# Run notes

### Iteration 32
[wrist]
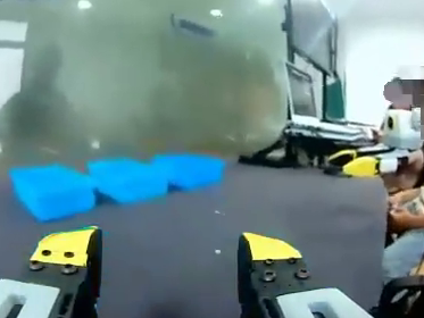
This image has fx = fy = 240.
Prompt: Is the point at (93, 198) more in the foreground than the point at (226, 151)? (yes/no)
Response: yes

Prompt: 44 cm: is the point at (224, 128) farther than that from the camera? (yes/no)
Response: yes

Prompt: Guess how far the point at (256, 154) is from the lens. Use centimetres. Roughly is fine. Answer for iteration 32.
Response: 86

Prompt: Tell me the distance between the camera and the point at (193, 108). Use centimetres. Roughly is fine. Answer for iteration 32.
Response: 91


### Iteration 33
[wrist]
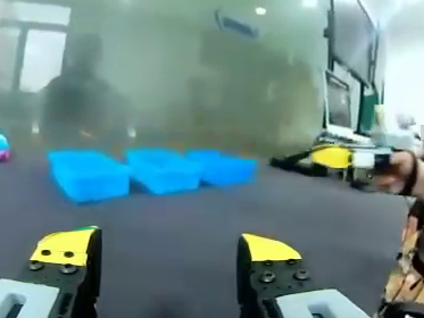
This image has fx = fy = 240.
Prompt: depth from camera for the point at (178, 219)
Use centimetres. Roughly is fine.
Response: 40

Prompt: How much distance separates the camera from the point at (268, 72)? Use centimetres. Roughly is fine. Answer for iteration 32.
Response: 130

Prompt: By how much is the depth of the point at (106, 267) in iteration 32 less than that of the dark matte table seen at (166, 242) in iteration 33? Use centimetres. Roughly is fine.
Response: 9

